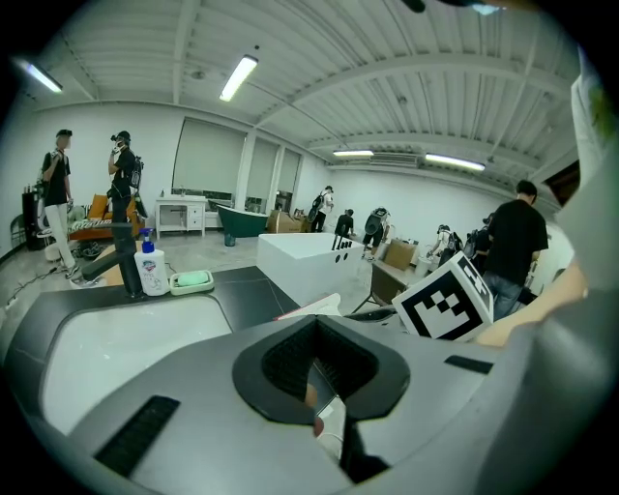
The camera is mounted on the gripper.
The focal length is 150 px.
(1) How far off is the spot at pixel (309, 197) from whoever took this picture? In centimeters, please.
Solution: 478.4 cm.
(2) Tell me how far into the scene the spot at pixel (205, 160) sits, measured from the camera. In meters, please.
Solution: 2.593 m.
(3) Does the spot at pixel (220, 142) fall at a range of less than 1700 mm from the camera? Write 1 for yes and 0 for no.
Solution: 0
